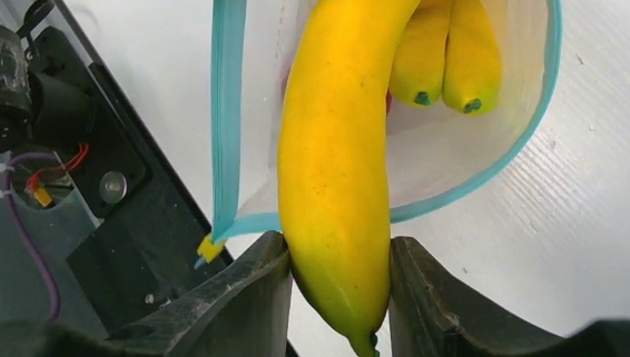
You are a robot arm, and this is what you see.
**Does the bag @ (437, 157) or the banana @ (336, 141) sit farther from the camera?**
the bag

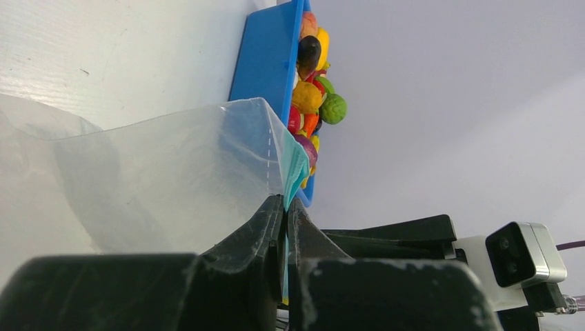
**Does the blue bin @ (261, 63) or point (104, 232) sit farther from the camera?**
the blue bin @ (261, 63)

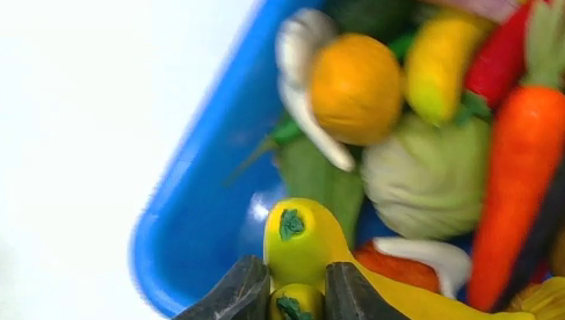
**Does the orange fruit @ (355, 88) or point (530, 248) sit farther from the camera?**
point (530, 248)

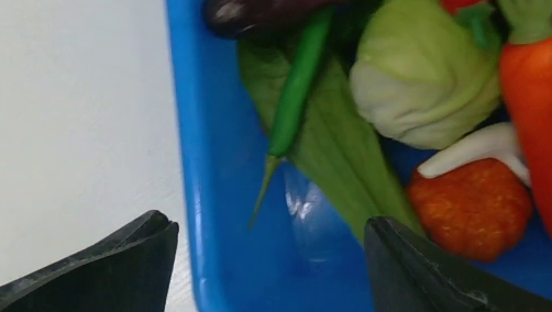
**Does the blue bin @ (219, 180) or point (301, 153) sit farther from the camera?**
point (301, 153)

